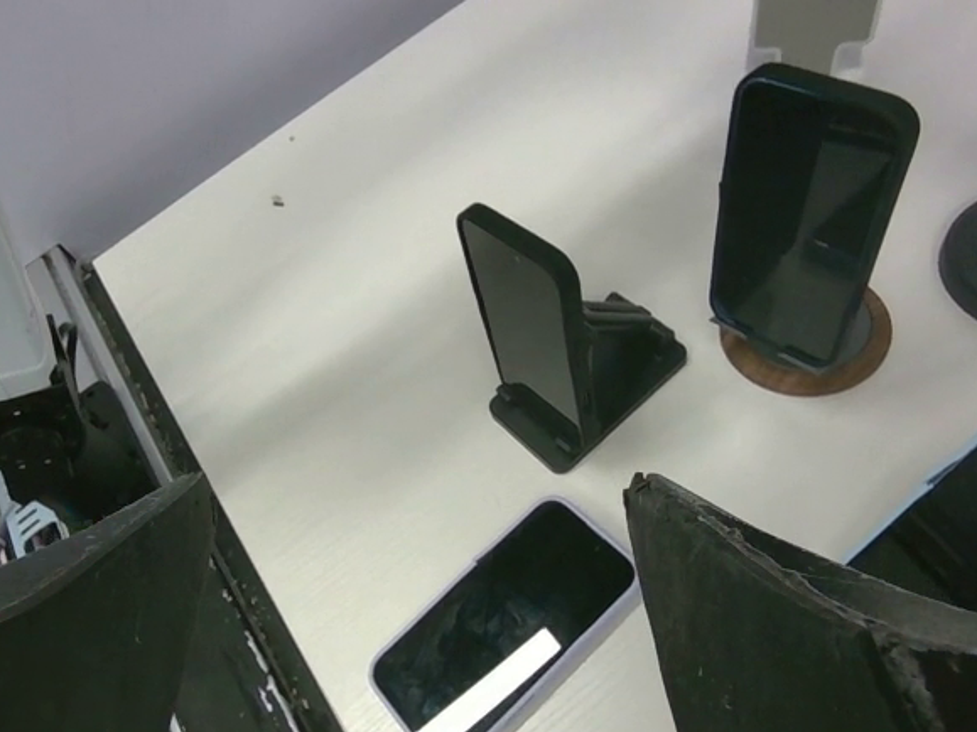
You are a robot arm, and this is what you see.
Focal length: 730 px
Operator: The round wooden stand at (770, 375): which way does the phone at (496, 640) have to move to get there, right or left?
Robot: right
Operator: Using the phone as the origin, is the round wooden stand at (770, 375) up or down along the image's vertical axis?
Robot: up
